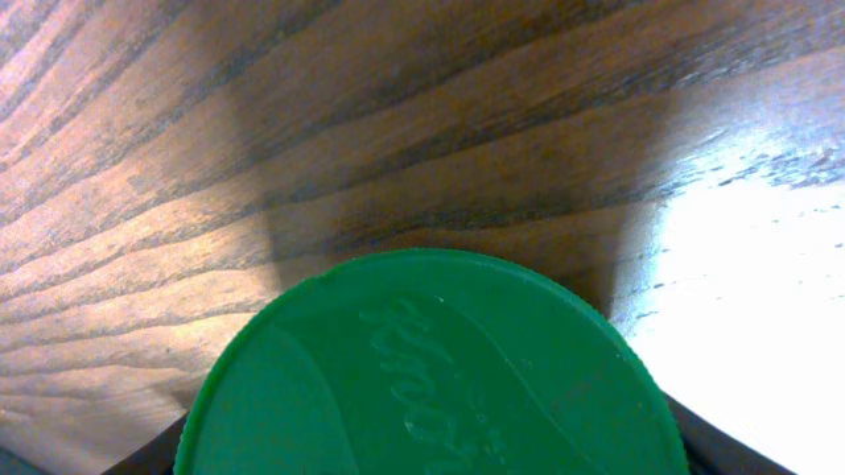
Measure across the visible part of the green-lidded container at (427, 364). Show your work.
Real span ≈ 6.0 cm
Edge pixels: (217, 362), (639, 362)
Apparent span = 639 - 217 = 422 px
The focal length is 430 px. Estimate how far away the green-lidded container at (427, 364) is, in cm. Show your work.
Depth = focal length * real span / apparent span = 430 * 6.0 / 422 = 6.1 cm
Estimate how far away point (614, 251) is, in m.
0.079
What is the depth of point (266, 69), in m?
0.074
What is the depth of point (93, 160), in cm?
9.9
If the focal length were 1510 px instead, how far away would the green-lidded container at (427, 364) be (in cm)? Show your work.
Depth = focal length * real span / apparent span = 1510 * 6.0 / 422 = 21.5 cm
